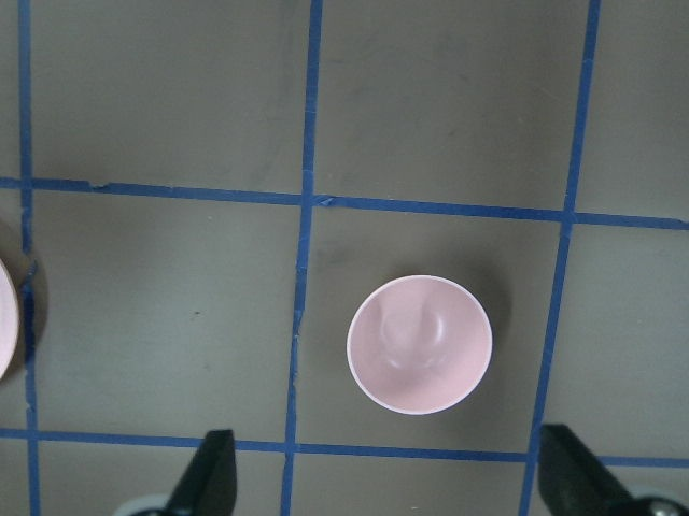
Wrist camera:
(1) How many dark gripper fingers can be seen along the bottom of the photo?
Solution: Two
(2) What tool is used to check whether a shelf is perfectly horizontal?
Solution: A spirit level
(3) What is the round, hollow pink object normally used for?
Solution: Holding food
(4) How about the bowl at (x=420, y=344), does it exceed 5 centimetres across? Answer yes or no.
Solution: yes
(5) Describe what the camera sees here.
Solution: The camera looks down on a flat grey-brown surface marked into a grid with blue tape. A pale pink bowl sits inside one of the grid sections, and part of another pink item shows at the left edge. Dark gripper fingers are visible at the bottom of the view.
